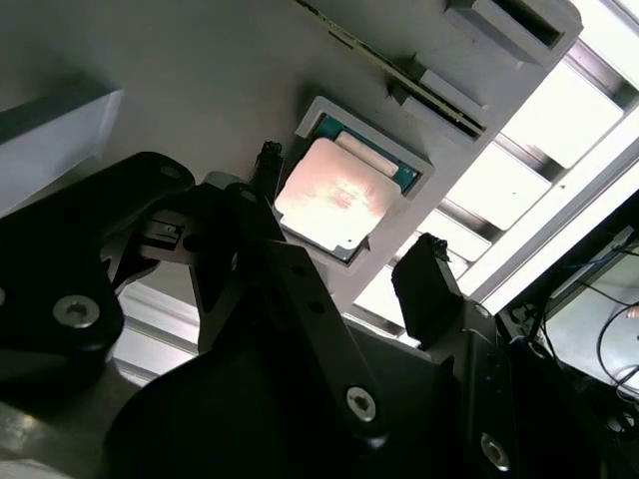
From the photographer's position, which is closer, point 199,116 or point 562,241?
point 199,116

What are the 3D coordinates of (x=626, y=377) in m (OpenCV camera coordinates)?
(1.047, 0.475, 1.328)

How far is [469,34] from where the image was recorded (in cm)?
14.6

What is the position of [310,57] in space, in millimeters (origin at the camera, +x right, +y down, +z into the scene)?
(-3, -69, 152)

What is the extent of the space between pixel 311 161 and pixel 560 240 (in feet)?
0.46

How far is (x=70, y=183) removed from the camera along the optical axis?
18.0cm

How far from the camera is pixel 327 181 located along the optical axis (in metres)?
0.16

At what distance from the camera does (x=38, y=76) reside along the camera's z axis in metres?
0.16

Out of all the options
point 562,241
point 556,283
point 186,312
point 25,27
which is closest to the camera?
point 25,27

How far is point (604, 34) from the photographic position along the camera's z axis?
0.501 ft

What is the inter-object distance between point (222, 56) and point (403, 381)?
0.440 feet

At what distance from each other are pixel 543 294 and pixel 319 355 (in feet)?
3.75

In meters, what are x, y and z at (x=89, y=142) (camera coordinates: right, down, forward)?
(-0.092, -0.039, 0.159)

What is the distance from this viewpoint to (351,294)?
214 millimetres

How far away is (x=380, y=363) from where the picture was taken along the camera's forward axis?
81 mm

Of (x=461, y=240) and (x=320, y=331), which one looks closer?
(x=320, y=331)

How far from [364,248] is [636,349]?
1.50m

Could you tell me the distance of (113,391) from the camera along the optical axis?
0.200ft

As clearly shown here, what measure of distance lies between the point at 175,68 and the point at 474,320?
0.463 feet

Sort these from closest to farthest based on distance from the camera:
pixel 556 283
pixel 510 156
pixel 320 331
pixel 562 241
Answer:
pixel 320 331 < pixel 510 156 < pixel 562 241 < pixel 556 283

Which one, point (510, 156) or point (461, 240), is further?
point (461, 240)

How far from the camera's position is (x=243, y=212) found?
0.341ft

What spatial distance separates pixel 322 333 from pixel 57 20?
0.16m
